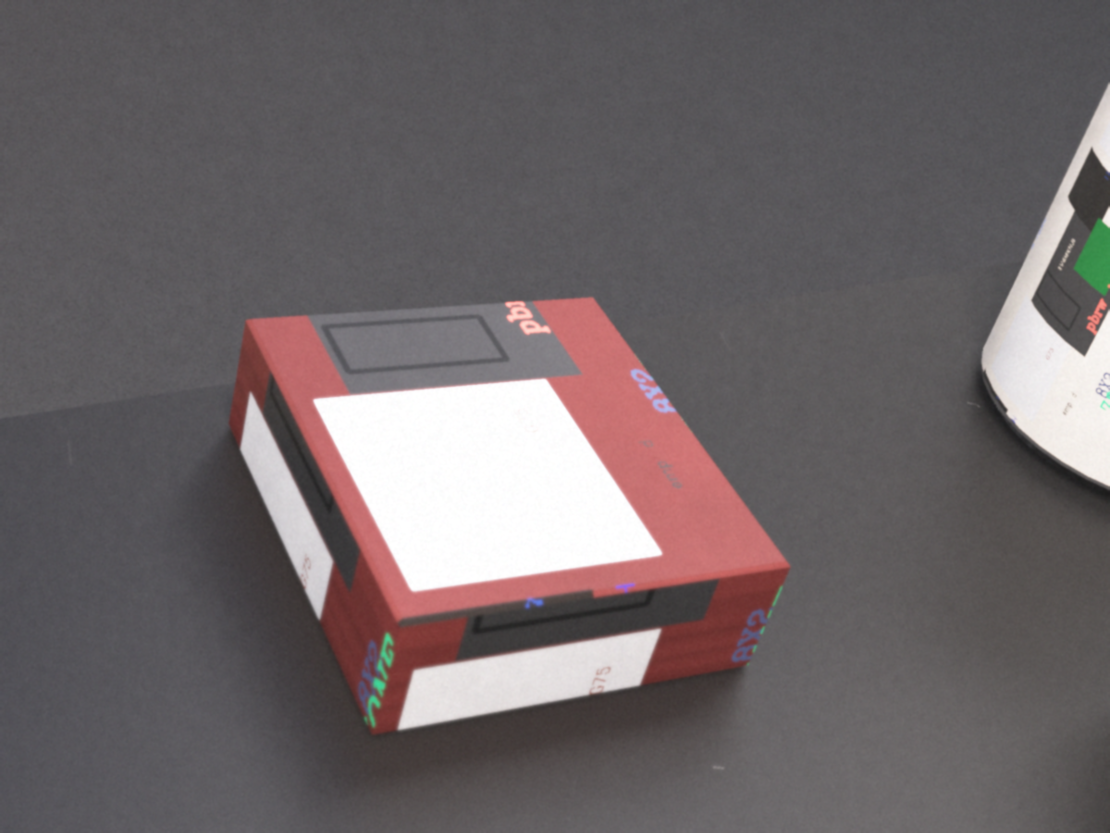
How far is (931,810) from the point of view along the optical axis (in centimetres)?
31.0

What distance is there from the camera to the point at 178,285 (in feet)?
5.42

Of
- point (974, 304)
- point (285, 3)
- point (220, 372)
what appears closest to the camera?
point (974, 304)

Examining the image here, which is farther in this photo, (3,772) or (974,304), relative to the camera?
(974,304)

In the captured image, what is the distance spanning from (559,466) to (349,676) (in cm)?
5.4

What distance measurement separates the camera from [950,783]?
1.039 feet

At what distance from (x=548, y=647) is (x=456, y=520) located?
0.087 ft

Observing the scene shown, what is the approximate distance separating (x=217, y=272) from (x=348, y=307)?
129 millimetres

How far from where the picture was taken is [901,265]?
2.02 metres

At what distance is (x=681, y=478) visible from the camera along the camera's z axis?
324 millimetres

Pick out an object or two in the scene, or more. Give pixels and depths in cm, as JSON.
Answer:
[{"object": "box", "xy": [495, 507], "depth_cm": 30.4}]

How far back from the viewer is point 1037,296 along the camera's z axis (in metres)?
0.40

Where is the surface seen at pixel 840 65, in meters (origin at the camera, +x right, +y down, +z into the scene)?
(0.395, -0.486, 2.432)

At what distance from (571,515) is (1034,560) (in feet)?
0.40

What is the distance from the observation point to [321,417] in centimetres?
31.2

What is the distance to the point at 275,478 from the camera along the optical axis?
0.32m

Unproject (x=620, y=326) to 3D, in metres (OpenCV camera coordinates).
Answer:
(0.015, -0.021, 0.409)

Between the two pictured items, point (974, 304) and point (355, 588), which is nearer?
point (355, 588)
